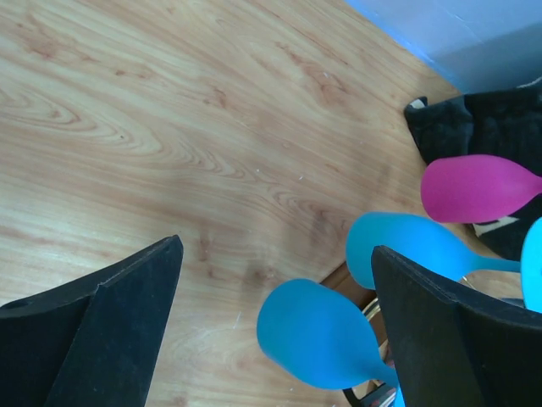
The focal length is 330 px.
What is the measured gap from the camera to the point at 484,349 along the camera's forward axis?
0.220 feet

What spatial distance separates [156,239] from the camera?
35.9cm

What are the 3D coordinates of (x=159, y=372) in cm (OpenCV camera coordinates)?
(-12.5, 17.9, 35.3)

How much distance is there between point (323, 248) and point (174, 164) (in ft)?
0.752

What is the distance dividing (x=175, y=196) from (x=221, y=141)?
0.287 feet

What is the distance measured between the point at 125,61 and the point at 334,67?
11.46 inches

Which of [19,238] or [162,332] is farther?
[19,238]

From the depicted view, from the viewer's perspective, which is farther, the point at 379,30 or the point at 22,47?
the point at 379,30

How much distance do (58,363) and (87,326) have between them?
11 millimetres

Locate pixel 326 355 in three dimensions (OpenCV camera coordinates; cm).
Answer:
(3.7, 11.1, 24.5)

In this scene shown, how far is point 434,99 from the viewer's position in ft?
1.962

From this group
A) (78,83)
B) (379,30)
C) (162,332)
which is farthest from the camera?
(379,30)

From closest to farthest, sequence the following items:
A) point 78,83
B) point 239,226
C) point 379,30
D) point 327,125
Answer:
point 78,83
point 239,226
point 327,125
point 379,30

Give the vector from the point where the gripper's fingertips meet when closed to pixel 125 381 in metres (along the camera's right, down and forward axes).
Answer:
(-0.044, 0.034, -0.052)

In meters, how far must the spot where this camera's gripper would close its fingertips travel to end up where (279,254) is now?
0.284

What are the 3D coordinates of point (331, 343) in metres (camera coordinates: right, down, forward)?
(0.042, 0.103, 0.248)

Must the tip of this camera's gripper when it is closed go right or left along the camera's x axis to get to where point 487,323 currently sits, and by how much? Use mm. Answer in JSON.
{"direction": "right", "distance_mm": 44}

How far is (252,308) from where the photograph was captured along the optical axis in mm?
408

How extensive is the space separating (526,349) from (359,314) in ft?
0.746

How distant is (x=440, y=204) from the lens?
384 mm

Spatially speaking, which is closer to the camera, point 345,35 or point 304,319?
point 304,319

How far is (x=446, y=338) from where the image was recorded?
0.082 meters

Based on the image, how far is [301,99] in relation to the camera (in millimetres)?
461

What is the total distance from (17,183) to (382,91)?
1.652ft

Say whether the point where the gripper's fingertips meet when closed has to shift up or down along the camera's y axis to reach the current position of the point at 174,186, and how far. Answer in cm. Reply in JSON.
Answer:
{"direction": "up", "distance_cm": 4.1}

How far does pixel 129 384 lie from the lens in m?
0.100

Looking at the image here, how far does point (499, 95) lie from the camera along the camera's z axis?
0.475 meters
